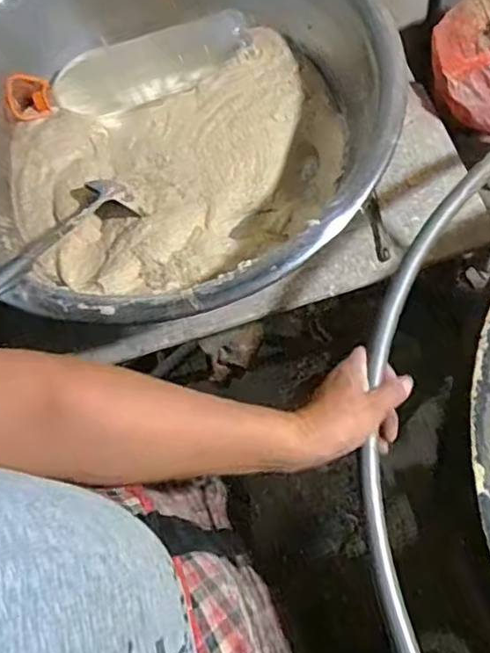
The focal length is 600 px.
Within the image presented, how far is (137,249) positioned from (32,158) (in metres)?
0.24

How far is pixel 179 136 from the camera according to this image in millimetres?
854

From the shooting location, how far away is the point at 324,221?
0.61 m

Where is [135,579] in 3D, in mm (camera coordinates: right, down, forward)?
(-45, 107, 273)

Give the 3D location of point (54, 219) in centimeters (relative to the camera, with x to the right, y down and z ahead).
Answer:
(-25.3, -15.2, 82.3)

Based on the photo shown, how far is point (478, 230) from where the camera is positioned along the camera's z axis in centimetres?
76.4

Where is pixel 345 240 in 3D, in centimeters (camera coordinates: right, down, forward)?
(14.1, -12.3, 80.1)

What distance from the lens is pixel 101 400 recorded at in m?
0.42

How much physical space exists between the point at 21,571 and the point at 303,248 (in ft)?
1.41

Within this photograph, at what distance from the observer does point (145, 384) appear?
438mm

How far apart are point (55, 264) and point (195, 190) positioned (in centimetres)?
21.4

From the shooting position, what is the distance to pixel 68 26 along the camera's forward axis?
0.86m

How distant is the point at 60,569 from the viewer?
255mm

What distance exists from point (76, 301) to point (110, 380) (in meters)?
0.23

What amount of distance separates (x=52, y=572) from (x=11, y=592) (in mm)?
17

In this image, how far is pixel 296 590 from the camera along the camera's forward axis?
1.26m

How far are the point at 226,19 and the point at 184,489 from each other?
2.145 ft

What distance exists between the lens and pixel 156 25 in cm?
86.8
